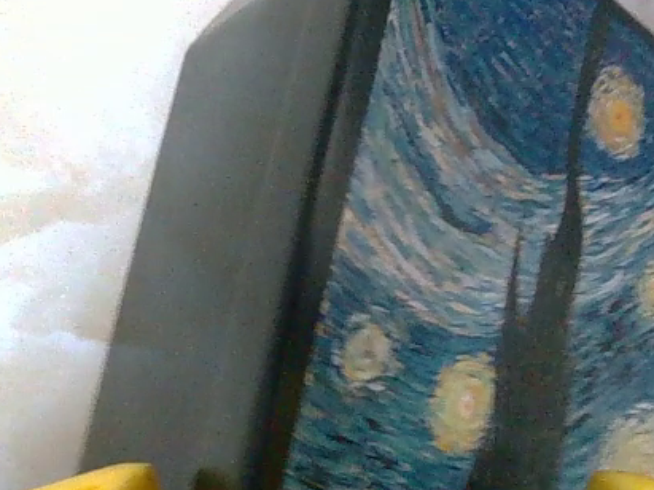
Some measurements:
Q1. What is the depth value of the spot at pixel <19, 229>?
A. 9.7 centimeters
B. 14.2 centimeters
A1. B.

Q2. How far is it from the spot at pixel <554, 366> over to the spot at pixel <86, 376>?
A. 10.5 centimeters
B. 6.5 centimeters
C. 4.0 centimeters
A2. A.

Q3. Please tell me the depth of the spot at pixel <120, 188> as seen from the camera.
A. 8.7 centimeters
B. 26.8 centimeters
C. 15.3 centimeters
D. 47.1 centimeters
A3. C.

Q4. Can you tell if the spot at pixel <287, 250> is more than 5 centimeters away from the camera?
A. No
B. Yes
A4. B.

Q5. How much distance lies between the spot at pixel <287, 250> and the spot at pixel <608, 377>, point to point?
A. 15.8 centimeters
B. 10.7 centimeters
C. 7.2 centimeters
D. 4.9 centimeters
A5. C.

